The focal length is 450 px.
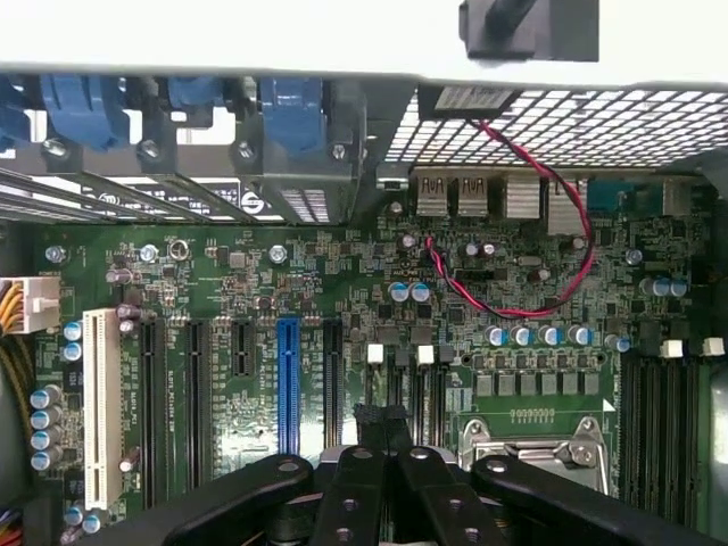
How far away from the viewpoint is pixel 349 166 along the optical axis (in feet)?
0.33

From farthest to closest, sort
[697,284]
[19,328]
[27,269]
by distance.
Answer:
[697,284]
[27,269]
[19,328]

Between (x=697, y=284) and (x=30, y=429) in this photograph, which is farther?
(x=697, y=284)

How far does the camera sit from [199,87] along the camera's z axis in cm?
8.7

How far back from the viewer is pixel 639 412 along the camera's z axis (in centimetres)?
21.7

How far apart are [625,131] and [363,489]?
12.2cm

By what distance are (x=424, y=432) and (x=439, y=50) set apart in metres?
0.18

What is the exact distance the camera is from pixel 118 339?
7.92 inches

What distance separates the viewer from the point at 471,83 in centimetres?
6.1

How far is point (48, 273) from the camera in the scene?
7.92 inches

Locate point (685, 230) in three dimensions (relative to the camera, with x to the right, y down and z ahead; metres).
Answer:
(0.159, -0.024, 0.219)

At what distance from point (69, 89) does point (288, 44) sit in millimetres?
51

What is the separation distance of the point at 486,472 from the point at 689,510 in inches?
7.59

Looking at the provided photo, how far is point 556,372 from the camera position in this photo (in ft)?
0.70

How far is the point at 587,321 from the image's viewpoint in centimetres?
21.6

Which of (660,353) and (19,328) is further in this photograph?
(660,353)

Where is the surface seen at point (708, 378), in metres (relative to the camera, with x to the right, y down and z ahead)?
(0.171, 0.049, 0.219)

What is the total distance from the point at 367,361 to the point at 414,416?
0.03 meters

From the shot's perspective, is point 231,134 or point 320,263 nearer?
point 231,134

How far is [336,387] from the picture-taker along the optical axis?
20.6 centimetres

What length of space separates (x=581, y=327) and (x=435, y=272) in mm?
73

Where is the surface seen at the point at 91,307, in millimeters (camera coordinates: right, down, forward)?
(-124, 13, 202)

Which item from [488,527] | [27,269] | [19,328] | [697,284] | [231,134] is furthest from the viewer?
[697,284]
